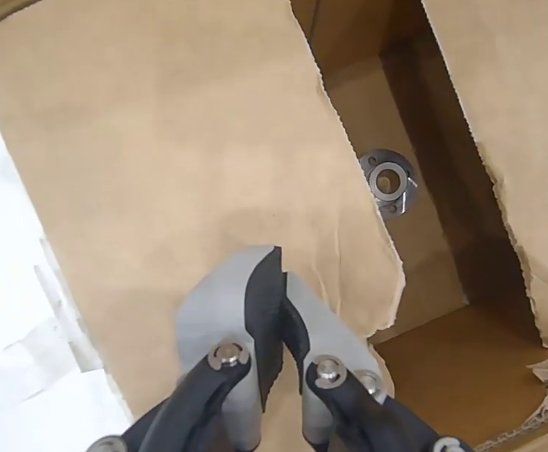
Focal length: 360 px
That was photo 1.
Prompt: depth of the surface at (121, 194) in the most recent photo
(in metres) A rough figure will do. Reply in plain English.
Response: The distance between the lens and the surface at (121, 194) in the most recent photo is 0.13 m.

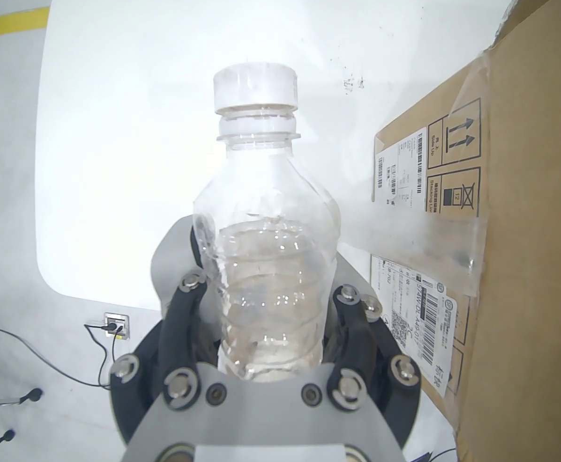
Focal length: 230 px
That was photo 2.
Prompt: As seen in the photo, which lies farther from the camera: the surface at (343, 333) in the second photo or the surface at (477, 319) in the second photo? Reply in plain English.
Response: Of the surface at (343, 333) in the second photo and the surface at (477, 319) in the second photo, the more remote from the camera is the surface at (477, 319) in the second photo.

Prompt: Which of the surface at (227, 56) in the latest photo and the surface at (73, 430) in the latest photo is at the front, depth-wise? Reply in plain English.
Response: Weighing the surface at (227, 56) in the latest photo against the surface at (73, 430) in the latest photo for camera distance, the nearer is the surface at (227, 56) in the latest photo.

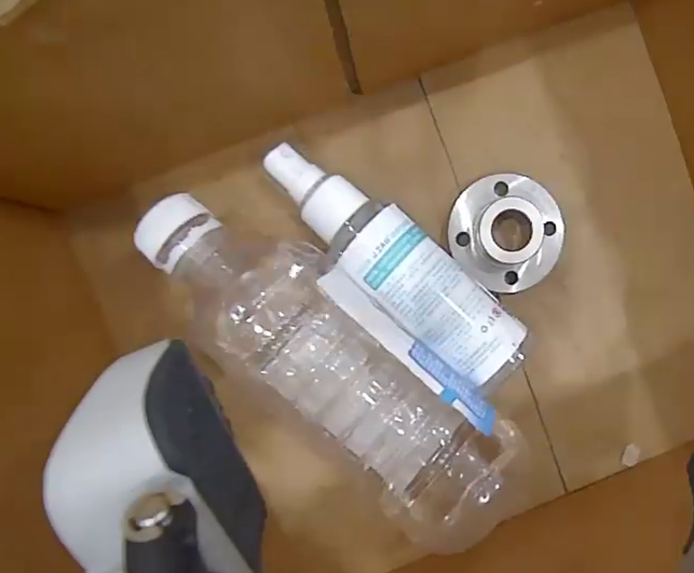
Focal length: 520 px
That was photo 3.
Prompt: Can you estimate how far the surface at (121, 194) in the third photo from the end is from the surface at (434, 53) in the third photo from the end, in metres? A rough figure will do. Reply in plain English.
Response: Between the surface at (434, 53) in the third photo from the end and the surface at (121, 194) in the third photo from the end, the distance is 0.29 m.

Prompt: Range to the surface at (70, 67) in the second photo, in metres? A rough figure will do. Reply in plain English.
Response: The distance from the camera to the surface at (70, 67) in the second photo is 0.25 m.

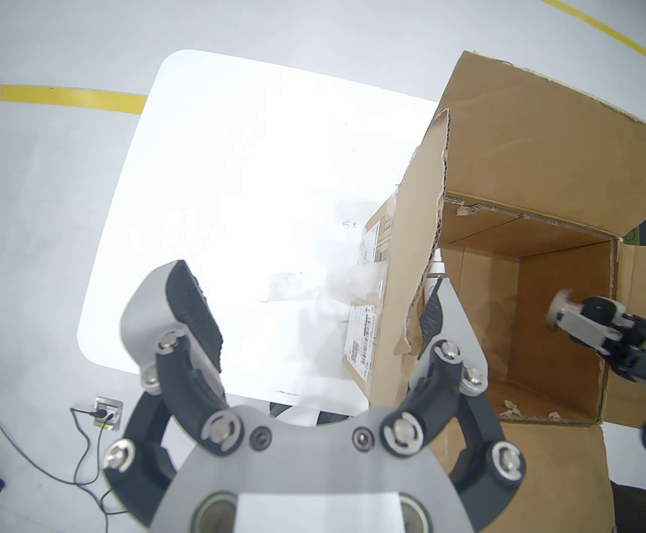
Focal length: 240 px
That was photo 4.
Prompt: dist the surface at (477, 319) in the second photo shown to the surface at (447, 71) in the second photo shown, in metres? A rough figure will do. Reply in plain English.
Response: Measured in 3D, the distance from the surface at (477, 319) in the second photo shown to the surface at (447, 71) in the second photo shown is 0.29 m.

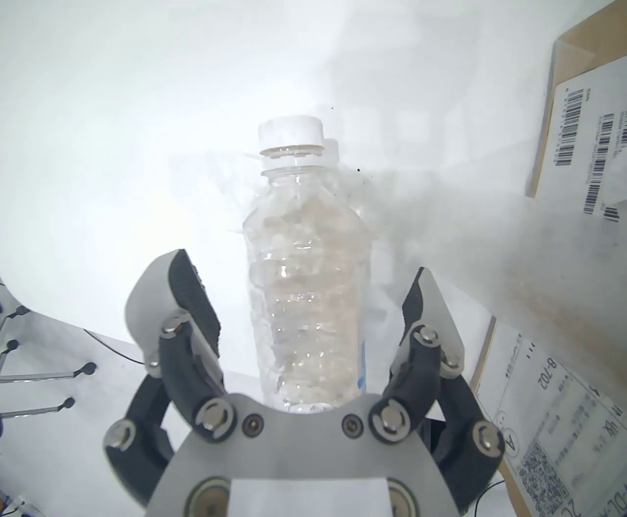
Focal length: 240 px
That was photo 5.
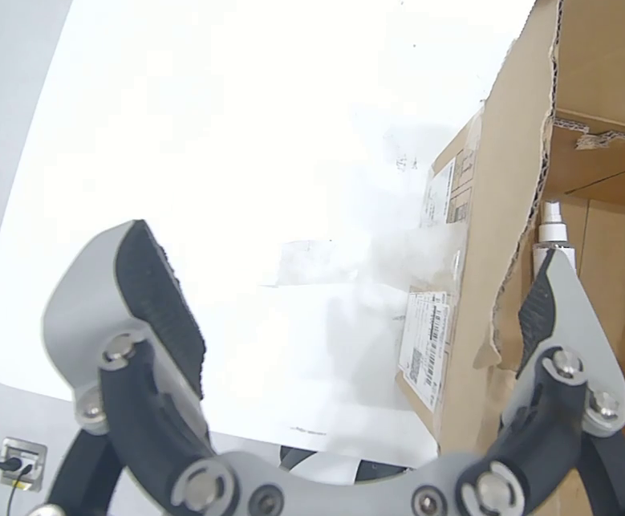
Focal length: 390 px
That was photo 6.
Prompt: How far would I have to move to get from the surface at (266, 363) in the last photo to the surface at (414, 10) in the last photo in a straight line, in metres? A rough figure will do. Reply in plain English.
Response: Measured in 3D, the distance from the surface at (266, 363) in the last photo to the surface at (414, 10) in the last photo is 0.43 m.

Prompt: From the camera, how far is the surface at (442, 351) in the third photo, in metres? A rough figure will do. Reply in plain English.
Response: Measured from the camera, the surface at (442, 351) in the third photo is 0.22 m away.

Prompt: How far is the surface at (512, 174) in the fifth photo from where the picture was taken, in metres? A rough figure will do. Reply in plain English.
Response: The surface at (512, 174) in the fifth photo appears at a camera distance of 0.12 m.

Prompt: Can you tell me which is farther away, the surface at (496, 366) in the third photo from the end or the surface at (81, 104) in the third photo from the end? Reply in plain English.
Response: In terms of distance to the camera, between the surface at (496, 366) in the third photo from the end and the surface at (81, 104) in the third photo from the end the larger belongs to the surface at (81, 104) in the third photo from the end.

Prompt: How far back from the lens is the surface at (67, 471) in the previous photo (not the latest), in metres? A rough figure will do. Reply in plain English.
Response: Along the camera's viewing axis, the surface at (67, 471) in the previous photo (not the latest) is 1.69 m out.

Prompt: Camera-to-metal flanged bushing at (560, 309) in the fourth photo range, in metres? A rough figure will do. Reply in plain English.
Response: From where the picture was taken, the metal flanged bushing at (560, 309) in the fourth photo is about 0.26 m away.

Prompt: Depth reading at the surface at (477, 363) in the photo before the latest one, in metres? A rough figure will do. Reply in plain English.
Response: The scene depth at the surface at (477, 363) in the photo before the latest one is 0.16 m.

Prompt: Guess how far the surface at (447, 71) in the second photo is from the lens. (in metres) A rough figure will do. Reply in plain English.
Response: Relative to the camera, the surface at (447, 71) in the second photo sits at a depth of 0.26 m.

